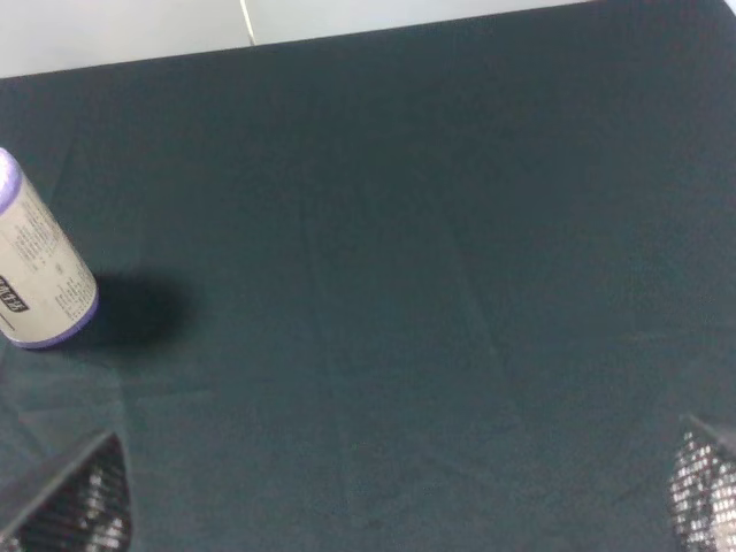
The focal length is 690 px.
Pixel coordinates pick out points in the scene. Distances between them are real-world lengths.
The point at (70, 381) to the point at (546, 447), how far?
Answer:
~28.5 cm
Find how much deeper the point at (330, 185) is than the point at (70, 381) in this image.
Answer:
~10.0 cm
Depth of the point at (460, 300) from the viewer?
Answer:
~44.9 cm
Tell me the distance from the viewpoint to the point at (267, 81).
Answer:
~62.3 cm
